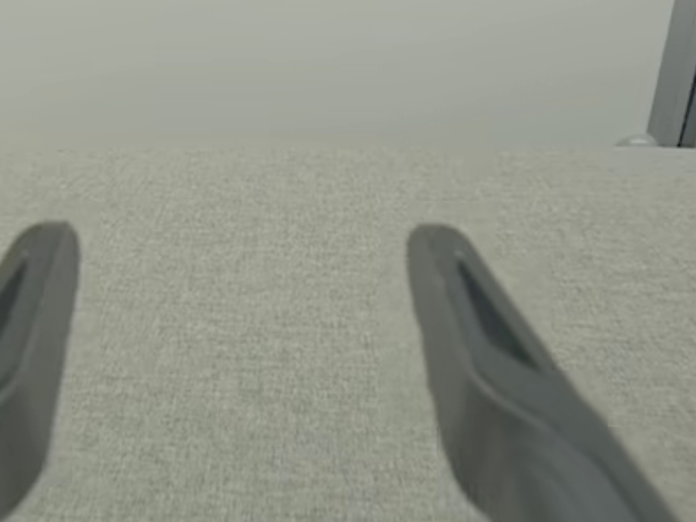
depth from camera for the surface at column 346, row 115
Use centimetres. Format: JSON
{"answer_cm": 77}
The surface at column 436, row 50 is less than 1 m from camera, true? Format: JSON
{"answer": true}
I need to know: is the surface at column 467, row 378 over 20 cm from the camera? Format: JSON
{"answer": false}
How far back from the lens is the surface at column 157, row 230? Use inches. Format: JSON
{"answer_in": 15}
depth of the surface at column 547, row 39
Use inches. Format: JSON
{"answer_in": 29}
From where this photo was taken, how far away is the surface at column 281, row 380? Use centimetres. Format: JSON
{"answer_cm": 29}
